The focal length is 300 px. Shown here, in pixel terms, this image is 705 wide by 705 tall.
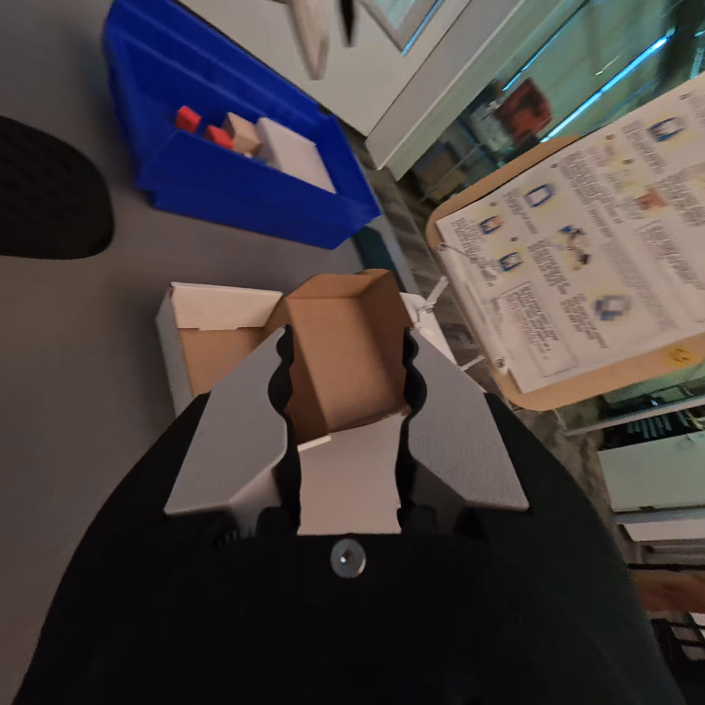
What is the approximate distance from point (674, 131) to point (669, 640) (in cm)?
243.3

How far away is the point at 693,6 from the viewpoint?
298.3cm

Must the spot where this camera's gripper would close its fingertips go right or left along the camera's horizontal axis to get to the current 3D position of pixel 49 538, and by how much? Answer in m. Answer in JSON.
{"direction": "left", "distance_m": 0.176}

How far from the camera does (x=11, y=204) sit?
216 millimetres

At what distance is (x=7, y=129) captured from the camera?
23.5 centimetres

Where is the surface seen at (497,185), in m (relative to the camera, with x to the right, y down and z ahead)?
(0.213, -0.246, 0.435)

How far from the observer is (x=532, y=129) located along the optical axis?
125.86 inches

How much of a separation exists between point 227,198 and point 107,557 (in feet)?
1.162

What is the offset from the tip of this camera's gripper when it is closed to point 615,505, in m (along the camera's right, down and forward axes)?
(2.892, 1.695, 3.092)

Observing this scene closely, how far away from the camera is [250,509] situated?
2.58 inches

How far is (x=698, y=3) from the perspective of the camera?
9.558 feet

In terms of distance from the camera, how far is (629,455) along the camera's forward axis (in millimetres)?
3602

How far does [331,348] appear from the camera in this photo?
0.312m

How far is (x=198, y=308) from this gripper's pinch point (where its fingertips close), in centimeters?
17.7

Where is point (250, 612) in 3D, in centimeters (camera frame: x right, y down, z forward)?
(-1.5, 3.9, 4.4)

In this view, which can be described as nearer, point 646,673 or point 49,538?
point 646,673

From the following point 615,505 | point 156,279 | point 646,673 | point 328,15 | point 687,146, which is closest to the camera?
point 646,673

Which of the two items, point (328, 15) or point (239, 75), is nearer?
point (239, 75)

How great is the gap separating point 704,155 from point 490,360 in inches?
13.33

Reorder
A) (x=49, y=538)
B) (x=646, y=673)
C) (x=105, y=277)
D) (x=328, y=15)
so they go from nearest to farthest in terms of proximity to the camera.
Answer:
(x=646, y=673) < (x=49, y=538) < (x=105, y=277) < (x=328, y=15)

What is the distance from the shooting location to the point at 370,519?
0.324 m

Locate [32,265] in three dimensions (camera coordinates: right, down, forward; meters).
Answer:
(-0.243, -0.066, 0.225)

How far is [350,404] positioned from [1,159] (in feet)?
1.105

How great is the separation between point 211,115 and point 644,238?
58.9cm

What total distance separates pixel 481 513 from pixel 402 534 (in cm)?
1.9

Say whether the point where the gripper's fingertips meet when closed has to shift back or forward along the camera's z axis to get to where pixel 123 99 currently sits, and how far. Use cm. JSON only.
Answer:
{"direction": "forward", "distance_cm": 13.5}

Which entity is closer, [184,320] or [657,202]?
[184,320]
